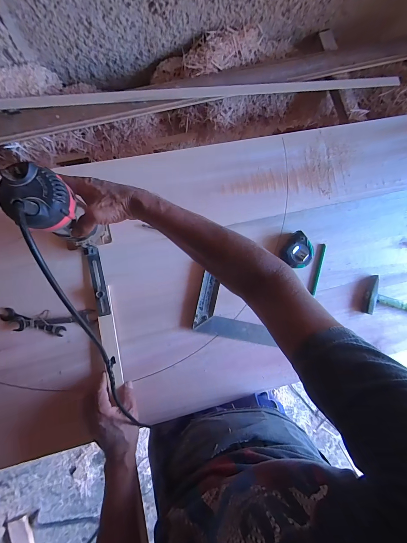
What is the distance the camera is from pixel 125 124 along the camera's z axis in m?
0.630

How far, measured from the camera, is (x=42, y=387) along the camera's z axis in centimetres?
50.7

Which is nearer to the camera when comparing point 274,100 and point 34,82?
point 34,82

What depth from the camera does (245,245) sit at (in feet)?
1.092

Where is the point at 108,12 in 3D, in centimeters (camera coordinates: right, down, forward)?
(-17.8, -48.7, 47.6)

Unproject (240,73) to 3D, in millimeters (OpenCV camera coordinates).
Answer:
(88, -472, 605)

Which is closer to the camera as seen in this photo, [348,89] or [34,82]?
[34,82]

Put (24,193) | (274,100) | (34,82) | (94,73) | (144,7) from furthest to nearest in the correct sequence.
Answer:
(274,100) > (94,73) > (34,82) > (144,7) > (24,193)

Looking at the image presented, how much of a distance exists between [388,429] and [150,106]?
2.172 ft

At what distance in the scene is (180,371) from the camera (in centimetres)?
54.6

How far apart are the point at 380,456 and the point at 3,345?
0.614 meters

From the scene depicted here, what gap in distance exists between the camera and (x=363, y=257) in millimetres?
607

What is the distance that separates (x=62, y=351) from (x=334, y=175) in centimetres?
71.7

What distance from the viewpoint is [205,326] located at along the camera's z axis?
0.554 metres

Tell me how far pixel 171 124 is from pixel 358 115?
0.471m

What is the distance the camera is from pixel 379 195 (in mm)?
602

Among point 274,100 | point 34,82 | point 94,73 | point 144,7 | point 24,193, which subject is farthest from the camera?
point 274,100

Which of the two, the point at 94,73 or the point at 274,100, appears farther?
the point at 274,100

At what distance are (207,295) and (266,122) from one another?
51.4 cm

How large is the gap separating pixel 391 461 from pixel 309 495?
7.8 cm

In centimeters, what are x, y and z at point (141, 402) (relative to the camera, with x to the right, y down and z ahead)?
(-12.6, 26.6, 51.4)

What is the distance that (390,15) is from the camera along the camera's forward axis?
0.609 metres

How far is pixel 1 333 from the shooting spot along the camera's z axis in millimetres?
502
